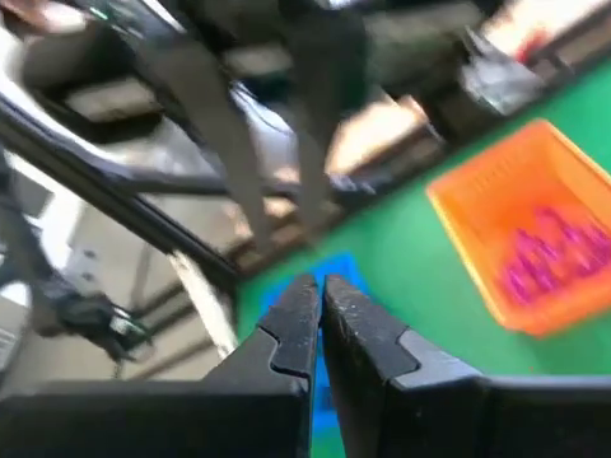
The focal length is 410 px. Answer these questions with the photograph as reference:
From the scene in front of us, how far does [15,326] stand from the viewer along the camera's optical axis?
357.5 cm

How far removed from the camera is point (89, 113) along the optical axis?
0.180 metres

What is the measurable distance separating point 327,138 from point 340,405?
95 mm

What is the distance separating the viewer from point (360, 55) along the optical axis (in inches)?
5.86

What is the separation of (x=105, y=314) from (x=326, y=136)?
0.607 metres

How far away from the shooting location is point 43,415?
3.3cm

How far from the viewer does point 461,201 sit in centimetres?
39.7

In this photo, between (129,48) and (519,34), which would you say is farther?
(519,34)

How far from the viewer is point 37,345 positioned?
3.287m

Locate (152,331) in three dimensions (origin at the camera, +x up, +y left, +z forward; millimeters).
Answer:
(-164, 246, 654)

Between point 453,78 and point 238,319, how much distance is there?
0.384 metres

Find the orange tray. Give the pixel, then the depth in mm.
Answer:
(550,228), 356 mm

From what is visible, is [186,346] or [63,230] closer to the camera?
[186,346]

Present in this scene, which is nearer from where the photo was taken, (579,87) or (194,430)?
(194,430)

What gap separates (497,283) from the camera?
351 mm

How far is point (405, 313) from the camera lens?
40.1cm

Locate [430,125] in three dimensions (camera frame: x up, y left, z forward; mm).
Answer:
(120, -144, 485)

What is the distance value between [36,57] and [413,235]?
0.375 m
